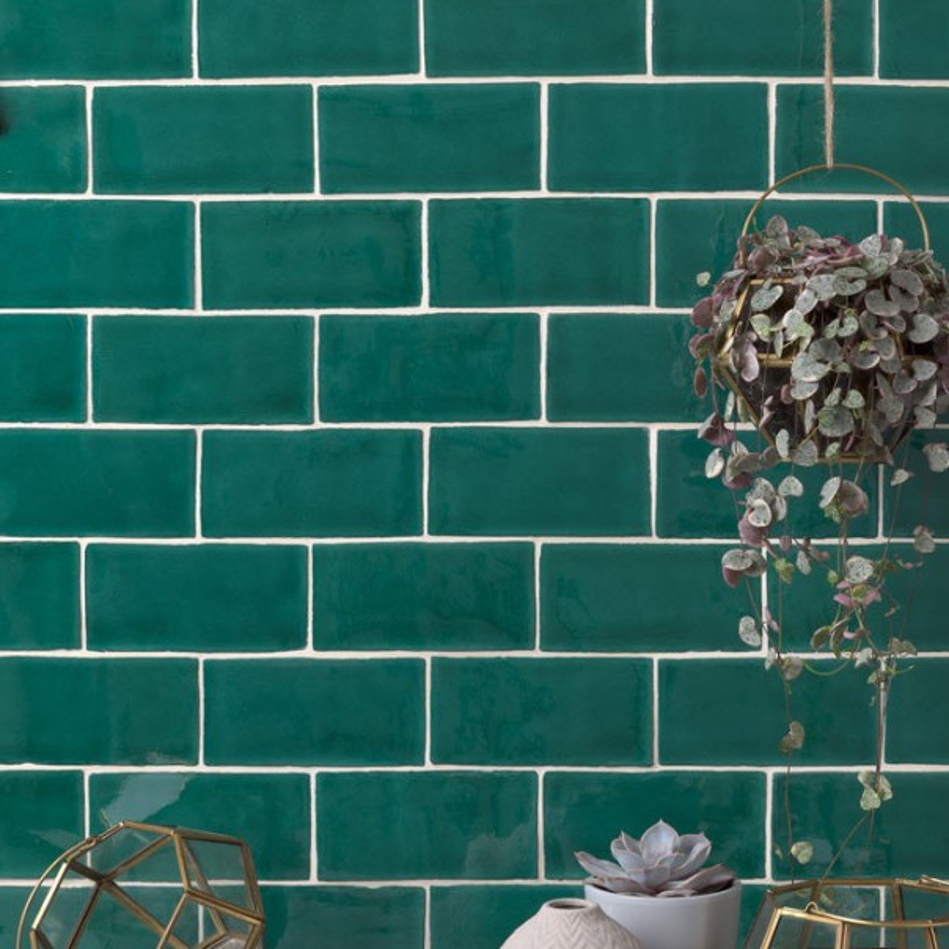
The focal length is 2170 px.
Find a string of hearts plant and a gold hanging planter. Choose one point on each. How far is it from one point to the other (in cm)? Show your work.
String of hearts plant: pixel (847, 429), depth ≈ 137.2 cm
Gold hanging planter: pixel (787, 354), depth ≈ 138.2 cm
Offset in the image plane ≈ 6.1 cm
Depth offset = 138.2 - 137.2 = 1.0 cm
Total distance = √(offset in the image plane² + depth offset²) = √(6.1² + 1.0²) = 6.2 cm
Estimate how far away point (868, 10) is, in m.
1.50
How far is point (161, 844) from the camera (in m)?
1.43
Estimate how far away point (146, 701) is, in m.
1.52
